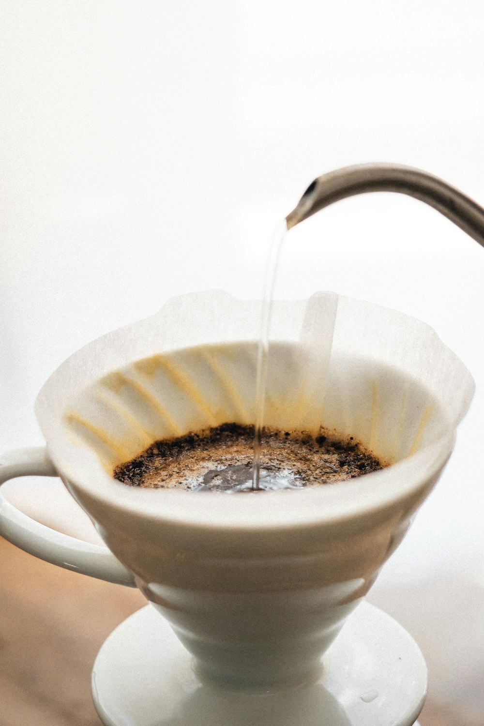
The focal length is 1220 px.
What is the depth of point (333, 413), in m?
0.352
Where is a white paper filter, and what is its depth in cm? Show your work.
Position in the image: (218, 378)
Edges: (40, 393), (464, 367)
Apparent span = sqrt((464 - 40)^2 + (393 - 367)^2) = 425 px
Actual span ≈ 12.1 cm
Depth = focal length * actual span / apparent span = 1220 * 12.1 / 425 = 34.7 cm
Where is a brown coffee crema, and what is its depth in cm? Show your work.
Position in the image: (235, 460)
Edges: (115, 469), (381, 462)
Apparent span = sqrt((381 - 115)^2 + (469 - 462)^2) = 266 px
Actual span ≈ 7.6 cm
Depth = focal length * actual span / apparent span = 1220 * 7.6 / 266 = 34.9 cm
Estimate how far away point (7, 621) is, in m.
0.369
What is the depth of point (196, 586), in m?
0.276
